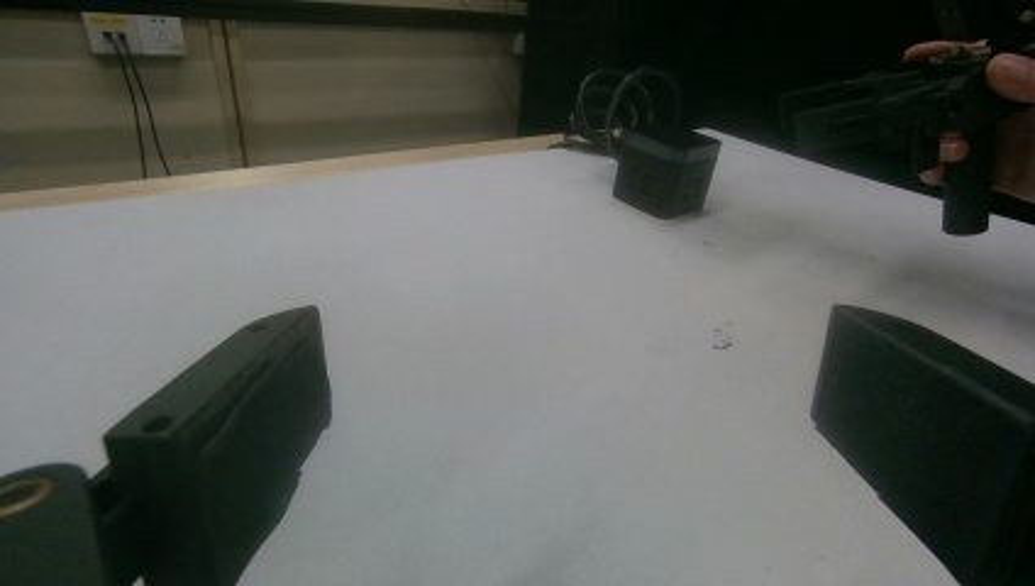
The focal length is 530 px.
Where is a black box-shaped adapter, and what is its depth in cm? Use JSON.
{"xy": [667, 164], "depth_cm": 39.2}
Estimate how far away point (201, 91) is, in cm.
125.1
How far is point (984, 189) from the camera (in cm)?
33.1
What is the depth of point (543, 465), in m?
0.192
